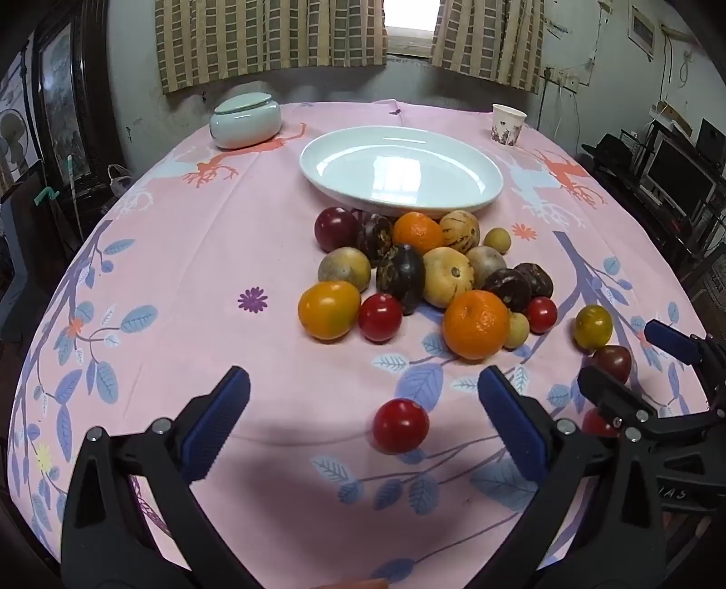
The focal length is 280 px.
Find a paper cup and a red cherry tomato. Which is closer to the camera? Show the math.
Paper cup: at (507, 121), depth ≈ 41.2 cm
Red cherry tomato: at (381, 313), depth ≈ 17.7 cm
Compare the depths: 17.7 < 41.2
Closer to the camera: red cherry tomato
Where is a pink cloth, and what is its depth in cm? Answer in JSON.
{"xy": [190, 279], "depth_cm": 21.9}
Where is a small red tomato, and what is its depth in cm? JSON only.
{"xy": [402, 420], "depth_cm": 13.3}
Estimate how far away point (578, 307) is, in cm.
21.3
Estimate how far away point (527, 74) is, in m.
0.693
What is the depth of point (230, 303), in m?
0.207
